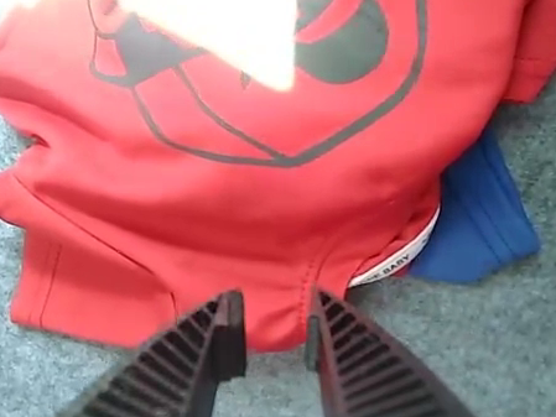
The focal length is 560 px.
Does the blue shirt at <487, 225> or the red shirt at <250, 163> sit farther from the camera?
the blue shirt
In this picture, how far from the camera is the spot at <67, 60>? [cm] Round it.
23 cm
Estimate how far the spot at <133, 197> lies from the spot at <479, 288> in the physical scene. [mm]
152 mm
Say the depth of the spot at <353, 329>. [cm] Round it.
12 cm
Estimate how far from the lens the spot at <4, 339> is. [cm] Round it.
29 cm
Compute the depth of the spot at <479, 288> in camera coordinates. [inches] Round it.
10 in
